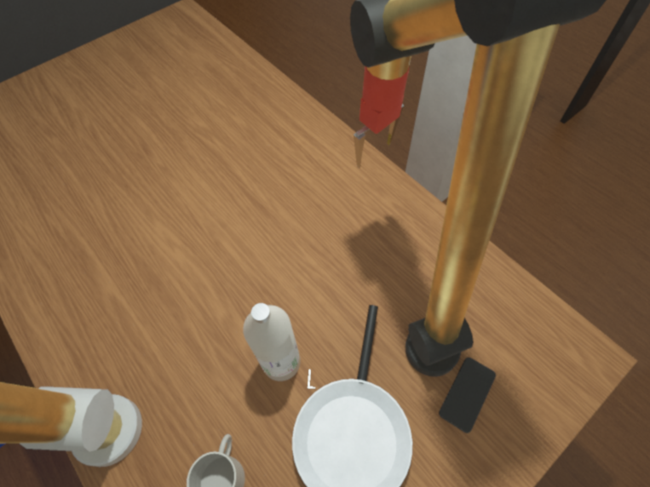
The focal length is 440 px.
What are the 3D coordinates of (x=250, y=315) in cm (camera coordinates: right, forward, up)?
(-13.4, 79.9, -13.1)

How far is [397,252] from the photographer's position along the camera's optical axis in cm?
115.2

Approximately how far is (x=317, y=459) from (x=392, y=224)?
60.7 cm

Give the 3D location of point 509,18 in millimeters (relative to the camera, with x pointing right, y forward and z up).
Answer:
(152, 359, 185)

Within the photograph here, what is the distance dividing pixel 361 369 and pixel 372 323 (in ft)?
0.34

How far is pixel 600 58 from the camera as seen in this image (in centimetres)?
211.6

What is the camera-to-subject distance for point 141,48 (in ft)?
5.29

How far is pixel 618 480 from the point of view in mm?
1596

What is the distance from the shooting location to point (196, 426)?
3.127 feet

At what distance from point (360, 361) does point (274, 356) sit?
0.22 metres

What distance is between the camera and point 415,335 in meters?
0.92

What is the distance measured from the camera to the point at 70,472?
5.473ft

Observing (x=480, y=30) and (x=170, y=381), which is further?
(x=170, y=381)

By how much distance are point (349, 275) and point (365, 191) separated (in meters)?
0.27

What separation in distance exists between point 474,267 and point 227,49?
4.319 ft

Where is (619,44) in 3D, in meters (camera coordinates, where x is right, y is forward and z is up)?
(1.446, 2.138, 0.974)

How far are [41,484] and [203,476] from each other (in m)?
1.18

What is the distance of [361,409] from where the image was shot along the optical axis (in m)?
0.95

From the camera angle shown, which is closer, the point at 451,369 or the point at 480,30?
the point at 480,30

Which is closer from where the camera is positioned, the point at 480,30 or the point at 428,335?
the point at 480,30

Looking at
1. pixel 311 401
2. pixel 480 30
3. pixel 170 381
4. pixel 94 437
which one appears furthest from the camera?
pixel 170 381

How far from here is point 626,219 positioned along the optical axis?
2.15 metres

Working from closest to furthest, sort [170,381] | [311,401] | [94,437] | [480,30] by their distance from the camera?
[480,30] < [94,437] < [311,401] < [170,381]
